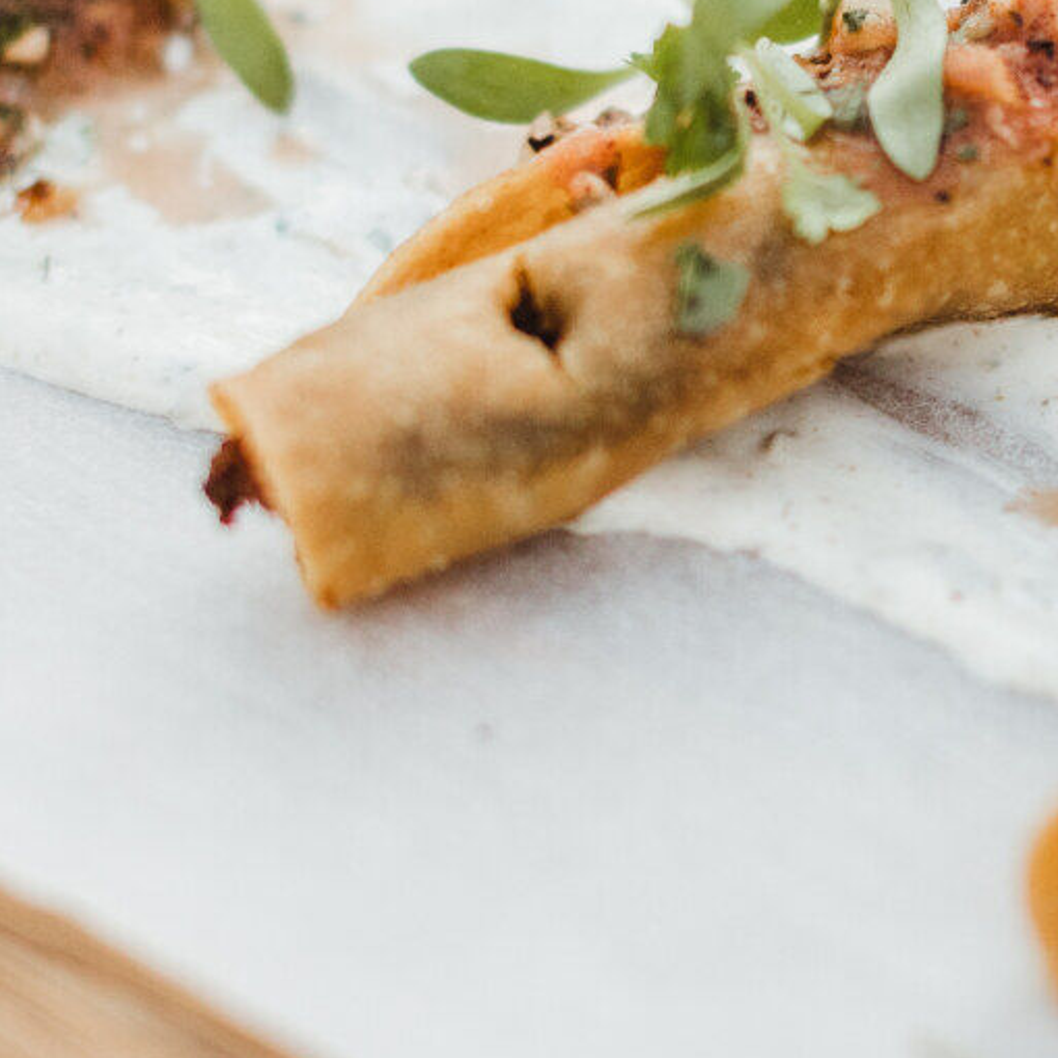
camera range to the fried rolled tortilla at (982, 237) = 32.3 centimetres.
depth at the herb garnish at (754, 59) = 31.7 centimetres.
